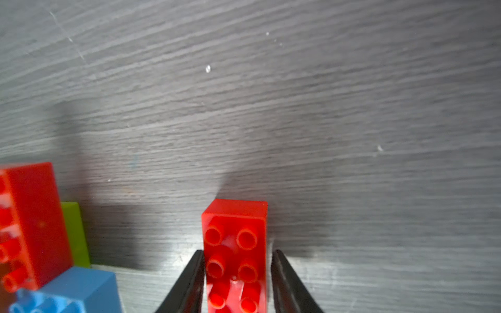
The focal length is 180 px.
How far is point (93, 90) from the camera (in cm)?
11.2
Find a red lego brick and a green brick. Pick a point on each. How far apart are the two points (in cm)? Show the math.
Red lego brick: pixel (233, 220), depth: about 8.0 cm
Green brick: pixel (70, 208), depth: about 12.2 cm
Difference across the image: about 11.5 cm
Depth difference = 12.2 - 8.0 = 4.2 cm
Straight-line distance = sqrt(difference across the image^2 + depth difference^2) = sqrt(11.5^2 + 4.2^2) = 12.2 cm
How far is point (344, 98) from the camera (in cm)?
8.2
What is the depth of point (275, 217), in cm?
9.9
